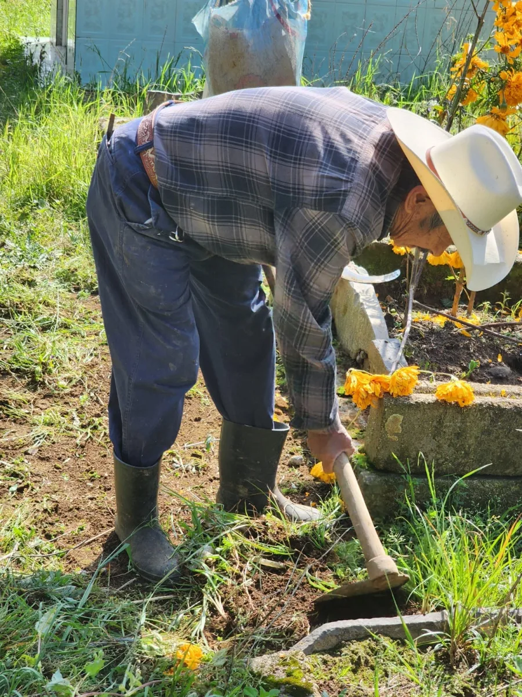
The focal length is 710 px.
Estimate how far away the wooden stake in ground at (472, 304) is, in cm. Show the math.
Opposite edges: (473, 291), (468, 316)
Physical span ≈ 13.2 cm
Apparent span = √((473 - 468)² + (316 - 291)²) = 25 px
Distance = focal length · physical span / apparent span = 710 · 13.2 / 25 = 374.9 cm
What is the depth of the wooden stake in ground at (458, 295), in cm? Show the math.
Opposite edges: (463, 267), (452, 315)
Physical span ≈ 24.8 cm
Apparent span = √((463 - 452)² + (315 - 267)²) = 49 px
Distance = focal length · physical span / apparent span = 710 · 24.8 / 49 = 359.3 cm
